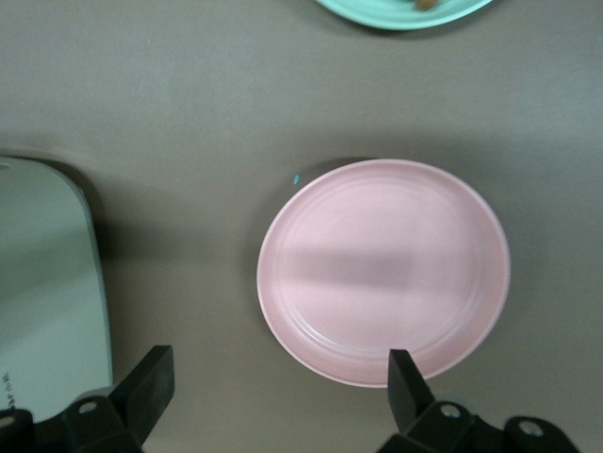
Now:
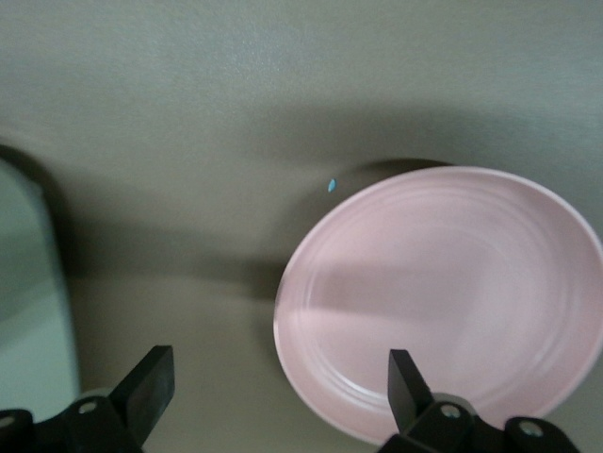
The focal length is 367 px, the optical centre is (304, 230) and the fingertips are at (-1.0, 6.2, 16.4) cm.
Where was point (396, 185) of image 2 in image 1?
[341, 175]
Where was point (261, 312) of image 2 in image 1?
[250, 285]
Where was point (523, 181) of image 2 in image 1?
[435, 170]
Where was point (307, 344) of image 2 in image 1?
[287, 308]
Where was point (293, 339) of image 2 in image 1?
[275, 303]
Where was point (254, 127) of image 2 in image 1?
[237, 139]
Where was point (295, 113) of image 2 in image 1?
[266, 128]
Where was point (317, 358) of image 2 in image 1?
[295, 317]
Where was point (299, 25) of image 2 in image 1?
[265, 66]
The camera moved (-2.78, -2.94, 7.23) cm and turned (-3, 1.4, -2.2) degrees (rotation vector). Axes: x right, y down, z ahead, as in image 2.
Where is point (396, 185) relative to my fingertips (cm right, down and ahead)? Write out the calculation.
Same point in image 1: (341, 175)
Lens distortion: small
Corrected for the turn = (341, 175) rotated by (3, -1.4, 2.2) degrees = (335, 157)
Shift in x = 335 - 396 = -61 px
Pixels from centre = 335 - 304 = 31 px
Depth = (focal length × move right - pixels from centre × move ahead) / shift = (367 × (-2.78) - 31 × 7.23) / (-61) = (-1020.26 - 224.13) / (-61) = -1244.39 / (-61) = 20.4 cm
Right of the camera = (x - centre x) × depth / focal length = (396 - 304) × 20.4 / 367 = 5.1 cm
Down from the camera = (y - centre y) × depth / focal length = (185 - 230) × 20.4 / 367 = -2.5 cm
Offset = (right, down, depth) - fingertips = (5.1, -2.5, 20.4) - (-1.0, 6.2, 16.4) = (6.1, -8.7, 4.0) cm
Is that point where the fingertips would close? no
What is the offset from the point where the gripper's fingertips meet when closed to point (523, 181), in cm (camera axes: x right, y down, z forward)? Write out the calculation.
Same point in image 1: (435, 170)
Lens distortion: small
Corrected for the turn = (435, 170) rotated by (3, -1.4, 2.2) degrees = (429, 156)
Shift in x = 429 - 523 = -94 px
Pixels from centre = 429 - 304 = 125 px
Depth = (focal length × move right - pixels from centre × move ahead) / shift = (367 × (-2.78) - 125 × 7.23) / (-94) = (-1020.26 - 903.75) / (-94) = -1924.01 / (-94) = 20.5 cm
Right of the camera = (x - centre x) × depth / focal length = (523 - 304) × 20.5 / 367 = 12.2 cm
Down from the camera = (y - centre y) × depth / focal length = (181 - 230) × 20.5 / 367 = -2.7 cm
Offset = (right, down, depth) - fingertips = (12.2, -2.7, 20.5) - (-1.0, 6.2, 16.4) = (13.2, -8.9, 4.1) cm
Is that point where the fingertips would close? no
